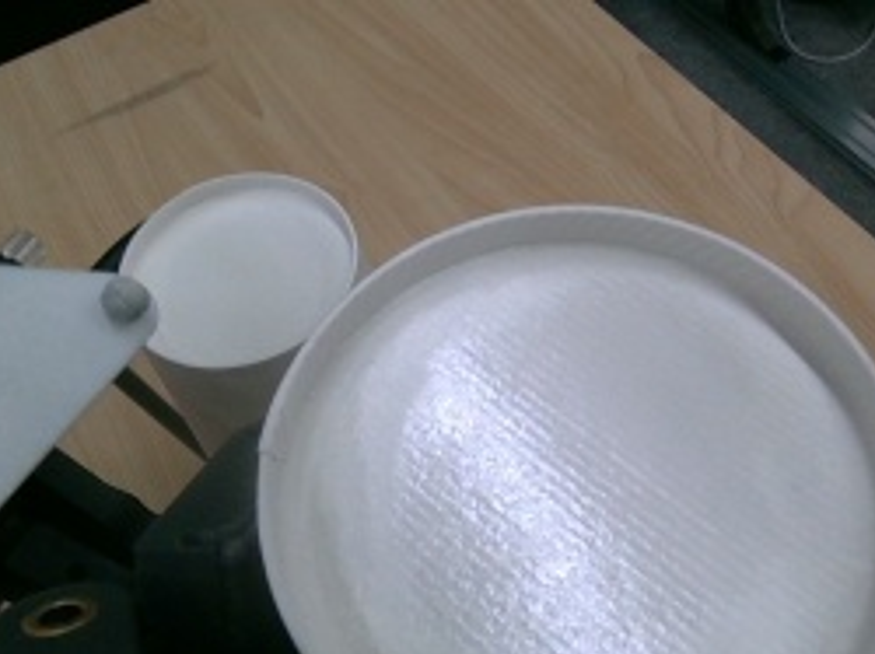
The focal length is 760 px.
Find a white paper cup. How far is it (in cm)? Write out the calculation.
Location: (243, 253)
Endpoints: (148, 356), (347, 218)
Size in the image = √((347 - 148)² + (356 - 218)²) = 242 px
Physical size ≈ 5.5 cm
Depth = focal length · physical size / size in the image = 760 · 5.5 / 242 = 17.3 cm
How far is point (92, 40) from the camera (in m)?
0.435
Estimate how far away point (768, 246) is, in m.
0.351
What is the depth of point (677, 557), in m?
0.073
